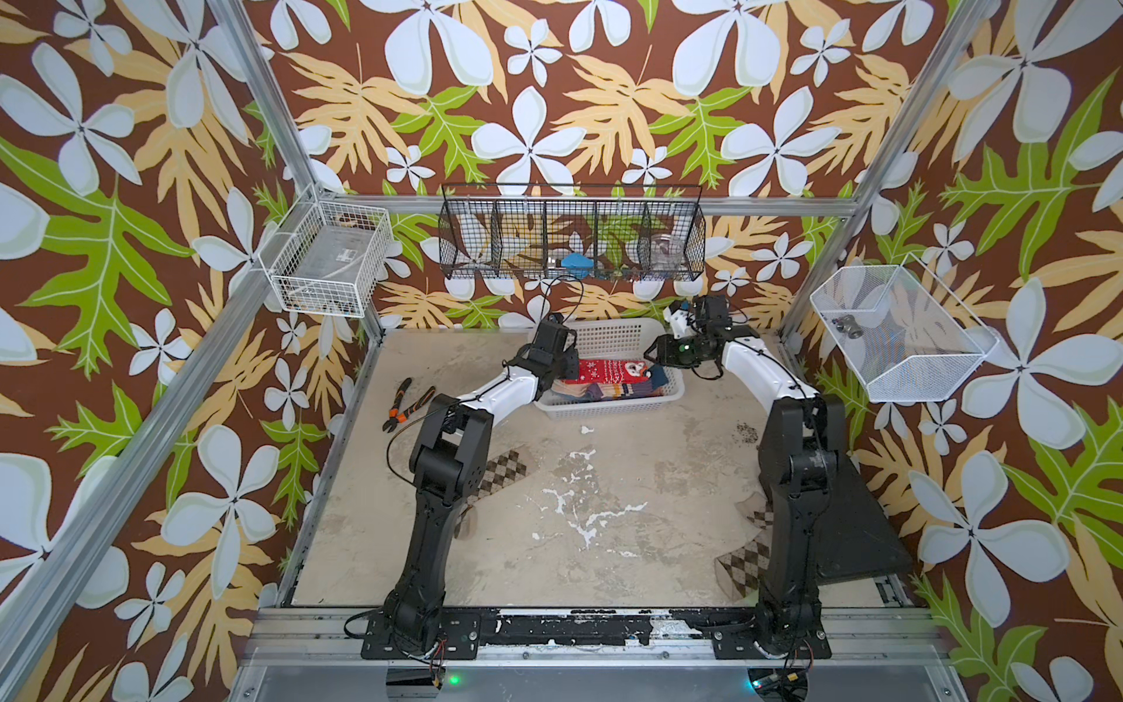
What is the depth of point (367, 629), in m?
0.757
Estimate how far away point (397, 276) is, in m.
1.123
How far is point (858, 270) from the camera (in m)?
0.962
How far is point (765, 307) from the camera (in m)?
1.203
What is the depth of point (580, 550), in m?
0.852
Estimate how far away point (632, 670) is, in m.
0.725
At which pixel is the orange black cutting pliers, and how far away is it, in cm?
(429, 392), 107.4 cm
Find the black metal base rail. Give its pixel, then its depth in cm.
(462, 636), 75.1 cm
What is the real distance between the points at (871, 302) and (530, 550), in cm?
89.8
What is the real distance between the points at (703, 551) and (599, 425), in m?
0.348
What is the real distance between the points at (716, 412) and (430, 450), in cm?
73.6
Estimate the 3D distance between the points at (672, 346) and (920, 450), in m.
0.489
